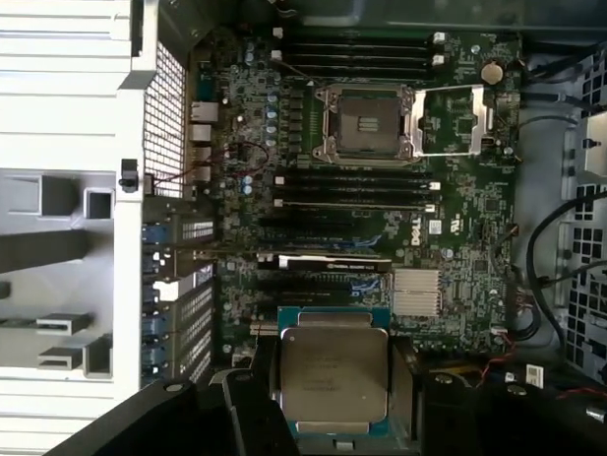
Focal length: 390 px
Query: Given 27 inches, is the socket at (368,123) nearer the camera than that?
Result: Yes.
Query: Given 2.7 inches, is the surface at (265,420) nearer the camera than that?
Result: No.
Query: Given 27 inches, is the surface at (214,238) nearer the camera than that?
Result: Yes.
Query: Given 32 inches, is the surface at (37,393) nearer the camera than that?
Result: Yes.
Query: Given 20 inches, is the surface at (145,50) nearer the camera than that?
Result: Yes.
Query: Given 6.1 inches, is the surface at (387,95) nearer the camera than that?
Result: No.
